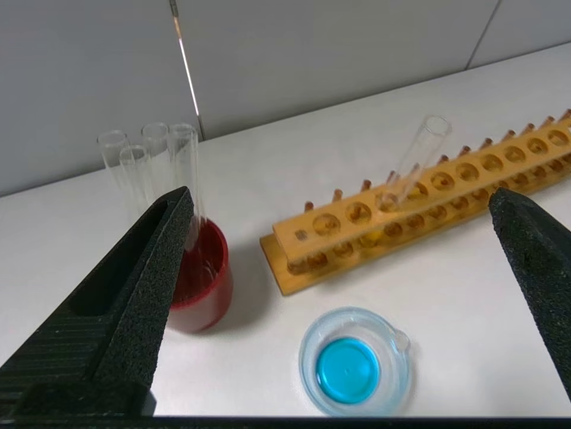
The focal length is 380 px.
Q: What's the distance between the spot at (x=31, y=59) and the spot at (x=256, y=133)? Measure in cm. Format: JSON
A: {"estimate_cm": 23.8}
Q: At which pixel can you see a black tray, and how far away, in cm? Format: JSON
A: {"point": null, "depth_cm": null}
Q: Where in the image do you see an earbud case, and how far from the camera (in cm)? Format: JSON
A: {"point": null, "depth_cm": null}
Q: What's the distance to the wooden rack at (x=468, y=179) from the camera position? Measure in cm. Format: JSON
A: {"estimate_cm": 35.7}
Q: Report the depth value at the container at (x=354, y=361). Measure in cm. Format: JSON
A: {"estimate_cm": 34.2}
